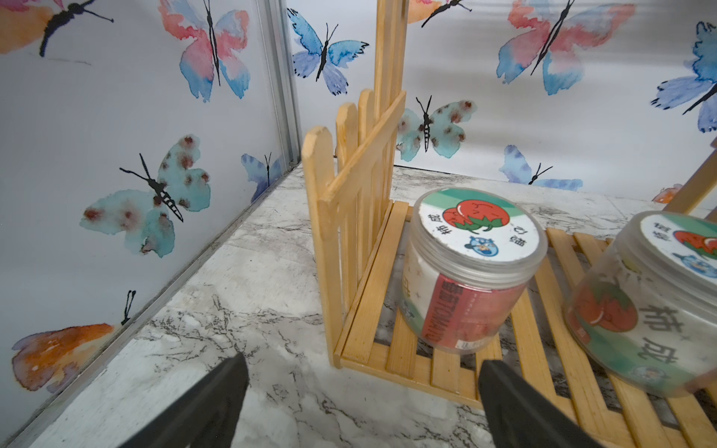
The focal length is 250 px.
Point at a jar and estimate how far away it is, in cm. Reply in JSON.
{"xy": [476, 248], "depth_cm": 14.3}
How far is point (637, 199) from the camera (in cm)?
41.1
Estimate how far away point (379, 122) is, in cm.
17.8
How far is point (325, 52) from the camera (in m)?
0.432
